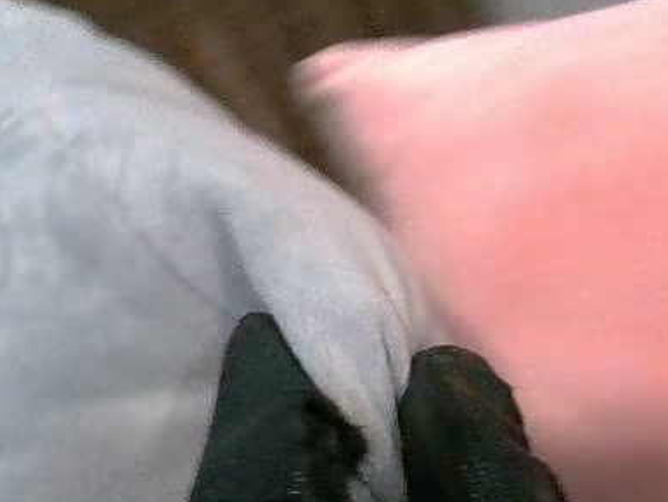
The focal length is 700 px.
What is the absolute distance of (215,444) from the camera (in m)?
0.069

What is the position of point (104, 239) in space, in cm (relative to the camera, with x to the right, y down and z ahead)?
(-3.5, -0.2, 10.8)

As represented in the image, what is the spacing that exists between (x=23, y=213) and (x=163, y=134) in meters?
0.028

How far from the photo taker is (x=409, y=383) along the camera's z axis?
7.7 cm

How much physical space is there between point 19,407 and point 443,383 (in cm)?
6.4

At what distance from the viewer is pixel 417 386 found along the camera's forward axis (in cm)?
7.6

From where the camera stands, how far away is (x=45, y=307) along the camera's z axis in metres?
0.107

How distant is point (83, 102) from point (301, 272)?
2.53 inches

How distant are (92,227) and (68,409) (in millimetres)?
28

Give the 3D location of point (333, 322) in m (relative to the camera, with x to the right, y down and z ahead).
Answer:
(0.000, 0.008, 0.078)

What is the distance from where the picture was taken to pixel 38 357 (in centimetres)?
10.3

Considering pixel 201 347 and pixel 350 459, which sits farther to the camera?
pixel 201 347

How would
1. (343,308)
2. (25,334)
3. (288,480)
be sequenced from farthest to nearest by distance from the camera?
(25,334)
(343,308)
(288,480)

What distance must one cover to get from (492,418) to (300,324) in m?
0.023

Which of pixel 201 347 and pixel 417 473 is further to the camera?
pixel 201 347

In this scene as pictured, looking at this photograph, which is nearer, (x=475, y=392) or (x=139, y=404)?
(x=475, y=392)

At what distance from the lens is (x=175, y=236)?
0.340 feet

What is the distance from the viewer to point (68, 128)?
0.391ft

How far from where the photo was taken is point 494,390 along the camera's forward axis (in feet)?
0.253

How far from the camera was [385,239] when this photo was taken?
9.8cm

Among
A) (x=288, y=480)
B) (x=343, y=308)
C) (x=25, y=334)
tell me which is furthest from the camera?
(x=25, y=334)

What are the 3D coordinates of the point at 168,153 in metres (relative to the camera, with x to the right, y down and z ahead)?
(-0.025, -0.015, 0.108)
